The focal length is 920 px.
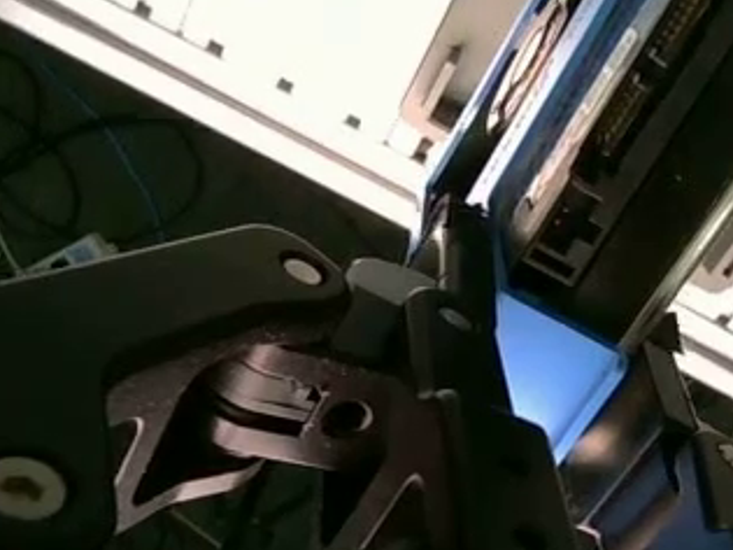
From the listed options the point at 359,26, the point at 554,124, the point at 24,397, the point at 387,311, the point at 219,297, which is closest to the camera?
the point at 24,397

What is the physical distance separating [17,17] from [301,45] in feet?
0.48

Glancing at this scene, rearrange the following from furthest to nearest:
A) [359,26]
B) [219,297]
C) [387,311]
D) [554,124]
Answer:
[359,26] → [554,124] → [387,311] → [219,297]

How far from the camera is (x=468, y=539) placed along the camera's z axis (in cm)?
7.9

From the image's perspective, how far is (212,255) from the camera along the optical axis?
0.11 m

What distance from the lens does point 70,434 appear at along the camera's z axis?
0.249 ft

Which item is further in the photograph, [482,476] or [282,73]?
[282,73]

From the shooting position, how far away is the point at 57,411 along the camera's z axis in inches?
3.05

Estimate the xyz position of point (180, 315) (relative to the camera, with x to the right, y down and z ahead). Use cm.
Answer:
(-1.8, 0.4, 9.5)

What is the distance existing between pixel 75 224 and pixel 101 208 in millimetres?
51

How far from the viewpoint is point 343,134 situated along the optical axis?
50.9 cm

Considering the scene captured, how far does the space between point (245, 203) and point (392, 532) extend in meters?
1.35

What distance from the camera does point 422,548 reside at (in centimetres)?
8.5

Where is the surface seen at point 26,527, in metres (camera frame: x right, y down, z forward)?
(-0.024, 0.018, 0.067)

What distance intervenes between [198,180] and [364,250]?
0.869 ft

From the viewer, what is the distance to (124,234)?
4.841 feet

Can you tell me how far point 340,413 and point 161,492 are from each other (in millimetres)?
23

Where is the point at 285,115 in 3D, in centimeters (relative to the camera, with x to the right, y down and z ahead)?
(-4.2, -8.4, 51.0)

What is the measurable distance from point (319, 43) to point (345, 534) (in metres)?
0.42

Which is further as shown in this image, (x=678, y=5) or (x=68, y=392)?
(x=678, y=5)

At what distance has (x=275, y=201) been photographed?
56.08 inches

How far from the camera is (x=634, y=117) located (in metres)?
0.13

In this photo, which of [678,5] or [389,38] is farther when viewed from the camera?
[389,38]
